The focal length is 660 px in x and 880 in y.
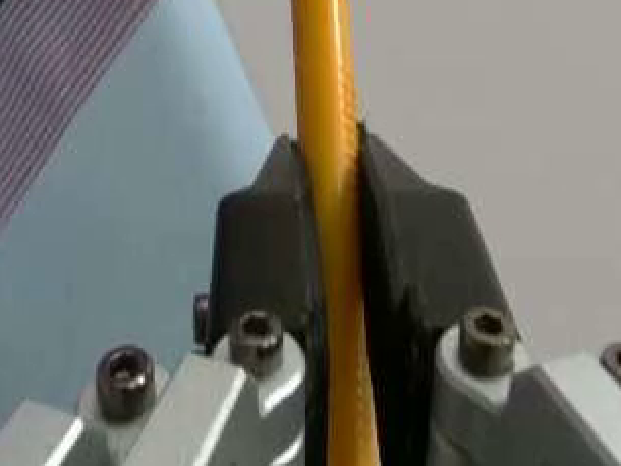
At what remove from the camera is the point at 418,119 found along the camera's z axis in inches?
23.86

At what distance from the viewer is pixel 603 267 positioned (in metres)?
0.610

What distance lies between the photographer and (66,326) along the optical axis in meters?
0.462

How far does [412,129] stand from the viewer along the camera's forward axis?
23.87 inches

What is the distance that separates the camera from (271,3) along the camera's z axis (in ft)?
1.980

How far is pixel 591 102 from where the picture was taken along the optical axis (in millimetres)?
604

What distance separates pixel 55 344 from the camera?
18.14 inches

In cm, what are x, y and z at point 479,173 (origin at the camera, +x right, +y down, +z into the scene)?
(15.1, -4.1, 60.8)

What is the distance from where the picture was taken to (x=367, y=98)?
2.000ft

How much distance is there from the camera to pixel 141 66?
473 mm

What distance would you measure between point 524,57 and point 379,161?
528 millimetres

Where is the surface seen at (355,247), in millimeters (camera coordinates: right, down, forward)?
(8, 2, 120)

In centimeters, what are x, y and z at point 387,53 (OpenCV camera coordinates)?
(6.9, -12.3, 60.4)
